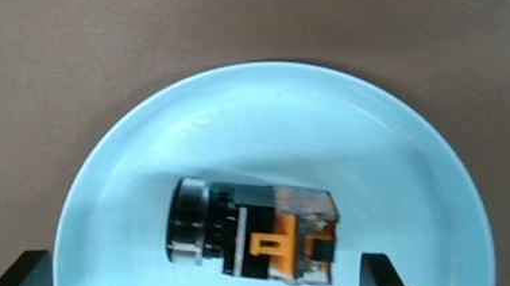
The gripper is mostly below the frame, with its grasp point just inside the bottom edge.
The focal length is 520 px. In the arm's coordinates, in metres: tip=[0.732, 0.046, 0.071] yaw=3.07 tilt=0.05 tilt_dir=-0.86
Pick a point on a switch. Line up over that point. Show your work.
Switch: pixel (255, 234)
Going straight down, the gripper lands at: (216, 237)
Error right in the picture ≈ 0.015 m
Error up in the picture ≈ 0.002 m
Picture right, in the arm's axes = (cos(yaw), sin(yaw)) = (cos(3.07), sin(3.07)) = (-0.997, 0.072)
Picture up, in the arm's axes = (-sin(yaw), cos(yaw)) = (-0.072, -0.997)
Move = error right × picture right + error up × picture up = 0.015 × (-0.997, 0.072) + 0.002 × (-0.072, -0.997) = (-0.015, -0.001) m
New position = tip + move = (0.732, 0.046) + (-0.015, -0.001) = (0.717, 0.045) m
Length of the move = √((-0.015)² + (-0.001)²) = 0.015 m
Already lined up (within 0.02 m)? 0.015 < 0.02, so yes
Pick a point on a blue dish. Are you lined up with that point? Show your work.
Blue dish: pixel (114, 200)
Going straight down, the gripper lands at: (216, 237)
Error right in the picture ≈ -0.047 m
Error up in the picture ≈ 0.009 m
Picture right, in the arm's axes = (cos(yaw), sin(yaw)) = (cos(3.07), sin(3.07)) = (-0.997, 0.072)
Picture up, in the arm's axes = (-sin(yaw), cos(yaw)) = (-0.072, -0.997)
Move = error right × picture right + error up × picture up = -0.047 × (-0.997, 0.072) + 0.009 × (-0.072, -0.997) = (0.046, -0.012) m
New position = tip + move = (0.732, 0.046) + (0.046, -0.012) = (0.778, 0.034) m
Length of the move = √(0.046² + (-0.012)²) = 0.048 m
Lined up (within 0.02 m)? 0.048 ≥ 0.02, so no
